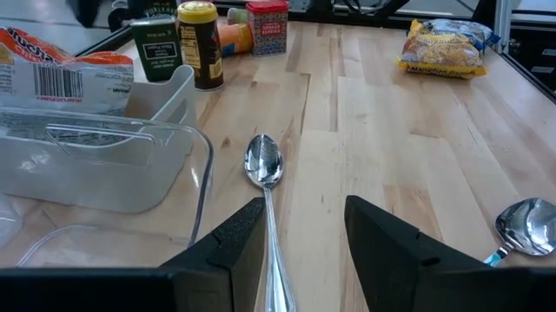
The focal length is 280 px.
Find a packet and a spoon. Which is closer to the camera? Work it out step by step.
Packet: at (437, 55), depth ~ 44.1 cm
Spoon: at (526, 222), depth ~ 22.8 cm
Comparison: 22.8 < 44.1
Answer: spoon
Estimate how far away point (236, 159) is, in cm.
30.0
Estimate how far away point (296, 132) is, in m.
0.339
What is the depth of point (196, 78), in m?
0.402
